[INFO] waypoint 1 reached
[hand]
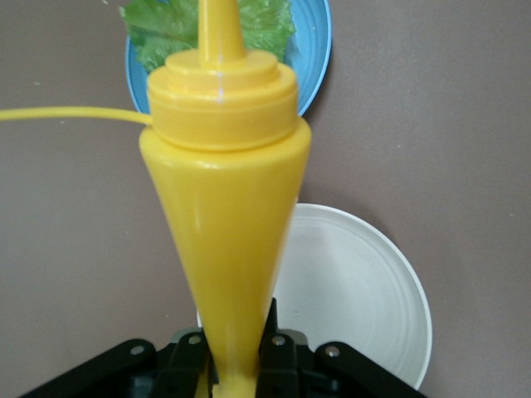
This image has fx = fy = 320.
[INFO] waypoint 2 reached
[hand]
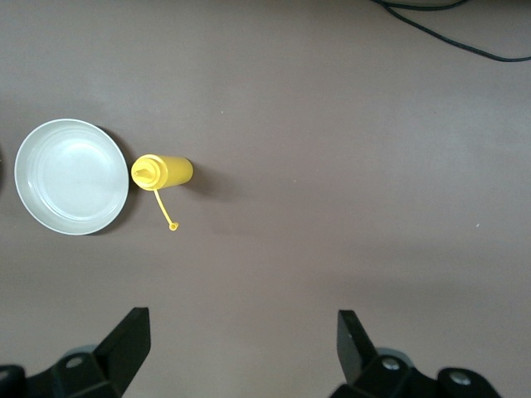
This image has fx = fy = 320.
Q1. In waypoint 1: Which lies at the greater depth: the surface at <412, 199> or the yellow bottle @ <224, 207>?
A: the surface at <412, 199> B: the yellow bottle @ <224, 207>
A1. A

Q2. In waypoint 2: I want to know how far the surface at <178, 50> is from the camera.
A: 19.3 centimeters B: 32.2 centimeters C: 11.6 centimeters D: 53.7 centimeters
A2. D

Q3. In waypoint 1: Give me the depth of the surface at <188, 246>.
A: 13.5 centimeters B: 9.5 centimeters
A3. B

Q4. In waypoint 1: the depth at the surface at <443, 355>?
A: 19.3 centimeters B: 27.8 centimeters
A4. B

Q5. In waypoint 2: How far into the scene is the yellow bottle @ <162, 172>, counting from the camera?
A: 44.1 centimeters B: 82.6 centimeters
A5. A

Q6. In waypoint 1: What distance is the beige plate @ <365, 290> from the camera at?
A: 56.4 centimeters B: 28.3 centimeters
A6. B

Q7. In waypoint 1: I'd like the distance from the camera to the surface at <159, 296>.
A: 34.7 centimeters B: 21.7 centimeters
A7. A

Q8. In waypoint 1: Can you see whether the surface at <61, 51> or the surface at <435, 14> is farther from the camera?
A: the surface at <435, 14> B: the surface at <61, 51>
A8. B

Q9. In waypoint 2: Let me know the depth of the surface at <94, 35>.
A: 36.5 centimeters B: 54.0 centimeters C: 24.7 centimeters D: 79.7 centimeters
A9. B

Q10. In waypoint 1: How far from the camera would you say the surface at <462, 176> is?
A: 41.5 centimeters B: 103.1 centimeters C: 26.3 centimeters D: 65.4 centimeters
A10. C

